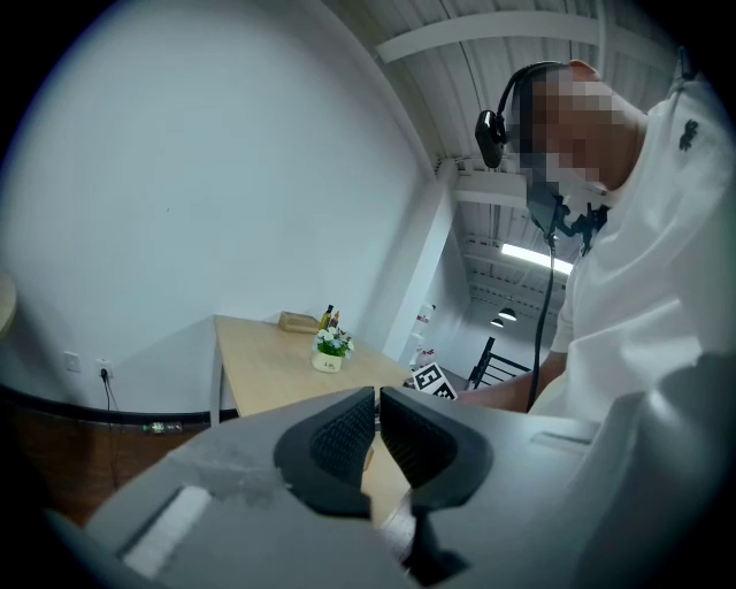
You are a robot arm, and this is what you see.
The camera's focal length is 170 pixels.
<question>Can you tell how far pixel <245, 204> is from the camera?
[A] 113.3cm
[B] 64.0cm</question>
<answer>[B]</answer>
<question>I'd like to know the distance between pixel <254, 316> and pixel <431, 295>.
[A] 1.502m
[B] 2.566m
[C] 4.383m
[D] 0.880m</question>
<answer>[B]</answer>
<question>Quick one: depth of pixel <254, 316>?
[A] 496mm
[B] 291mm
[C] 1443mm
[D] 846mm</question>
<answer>[D]</answer>
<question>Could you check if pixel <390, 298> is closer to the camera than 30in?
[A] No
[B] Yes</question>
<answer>[A]</answer>
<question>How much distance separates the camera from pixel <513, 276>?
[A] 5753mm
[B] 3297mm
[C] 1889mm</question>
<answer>[B]</answer>
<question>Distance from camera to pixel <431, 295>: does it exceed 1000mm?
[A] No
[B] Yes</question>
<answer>[B]</answer>
